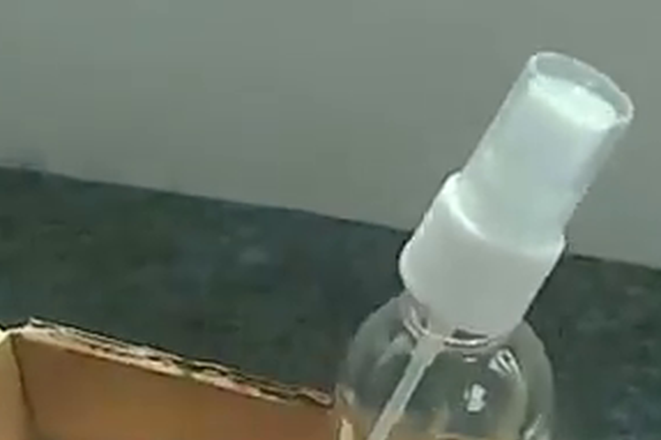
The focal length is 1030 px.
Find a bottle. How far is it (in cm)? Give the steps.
Pixel: (445, 374)
Endpoints: (349, 350), (550, 400)
Apparent size = sqrt((550 - 349)^2 + (400 - 350)^2) = 207 px
Physical size ≈ 3.8 cm
Distance = focal length * physical size / apparent size = 1030 * 3.8 / 207 = 18.9 cm
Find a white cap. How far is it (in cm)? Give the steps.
Pixel: (487, 243)
Endpoints: (439, 321), (595, 71)
Apparent size = sqrt((595 - 439)^2 + (321 - 71)^2) = 295 px
Physical size ≈ 4.7 cm
Distance = focal length * physical size / apparent size = 1030 * 4.7 / 295 = 16.4 cm
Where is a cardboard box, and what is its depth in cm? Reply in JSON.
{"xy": [31, 436], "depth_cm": 27.9}
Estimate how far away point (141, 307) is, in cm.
33.4
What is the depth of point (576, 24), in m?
0.320
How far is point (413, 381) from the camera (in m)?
0.183
